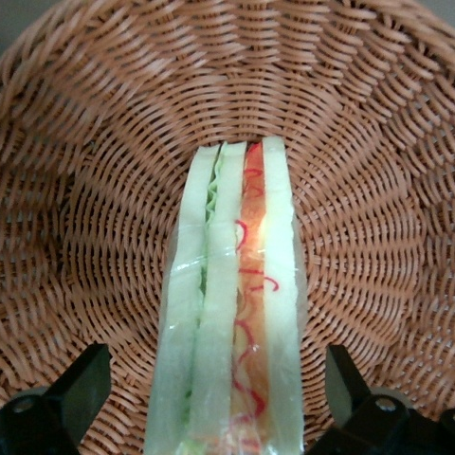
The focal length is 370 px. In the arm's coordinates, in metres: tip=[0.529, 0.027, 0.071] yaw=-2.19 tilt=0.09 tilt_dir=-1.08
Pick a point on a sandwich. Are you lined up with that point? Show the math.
Sandwich: pixel (235, 303)
Going straight down, the gripper lands at: (220, 350)
Offset right in the picture: about 0.007 m
Offset up in the picture: about 0.028 m
Picture right, in the arm's axes = (cos(yaw), sin(yaw)) = (cos(-2.19), sin(-2.19)) = (-0.580, -0.814)
Picture up, in the arm's axes = (-sin(yaw), cos(yaw)) = (0.814, -0.580)
Move = offset right * picture right + offset up * picture up = 0.007 * (-0.580, -0.814) + 0.028 * (0.814, -0.580) = (0.019, -0.022) m
Target = tip + move = (0.529, 0.027) + (0.019, -0.022) = (0.548, 0.005) m
Length of the move = sqrt(0.019^2 + (-0.022)^2) = 0.029 m
Lined up (within 0.02 m)? 0.029 >= 0.02, so no
